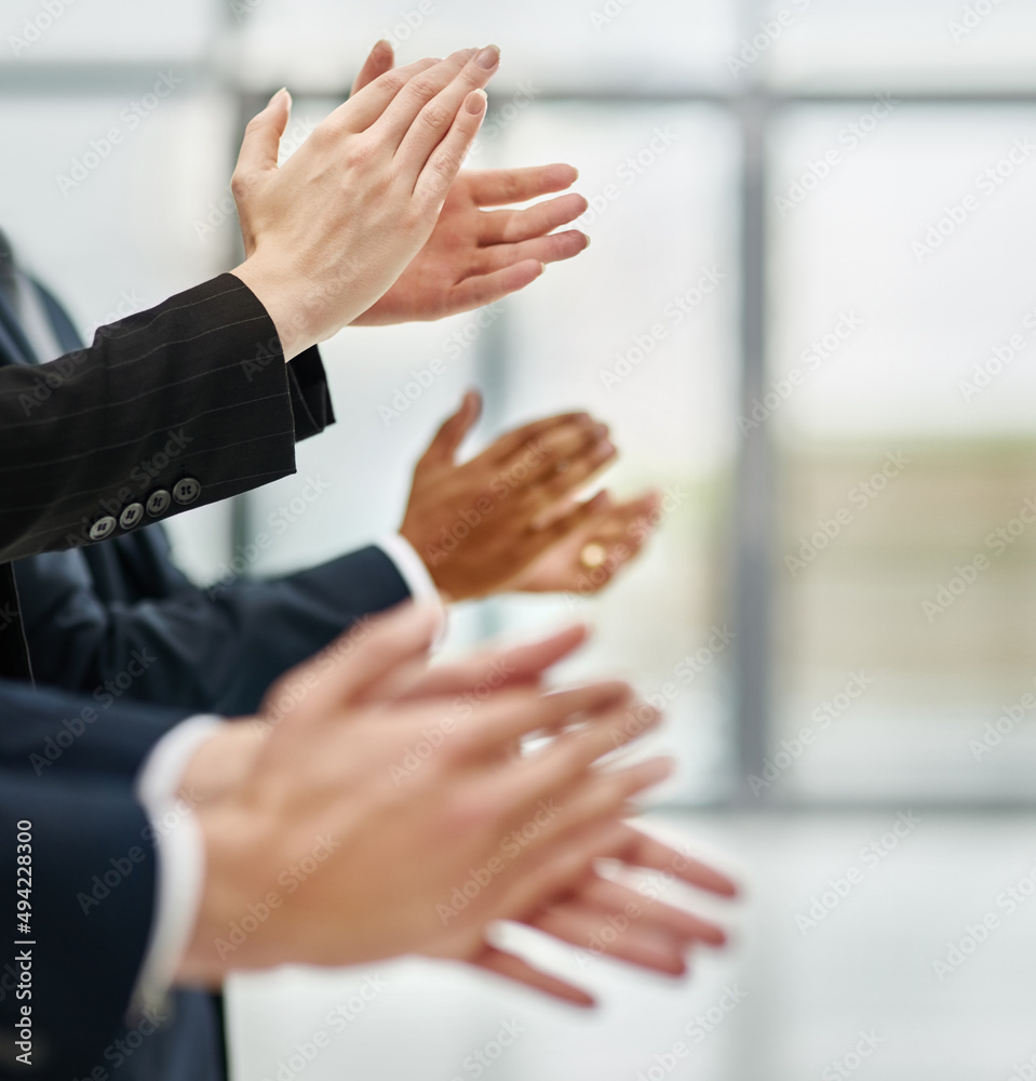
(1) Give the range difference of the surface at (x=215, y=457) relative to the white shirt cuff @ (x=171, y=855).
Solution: 14.3 centimetres.
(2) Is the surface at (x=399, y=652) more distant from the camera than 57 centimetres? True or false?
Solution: False.
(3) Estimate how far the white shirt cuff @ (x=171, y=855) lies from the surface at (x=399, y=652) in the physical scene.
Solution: 9.4 centimetres.
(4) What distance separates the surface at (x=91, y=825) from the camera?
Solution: 40.3 centimetres.
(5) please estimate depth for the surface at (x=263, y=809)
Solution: 38.8 centimetres.
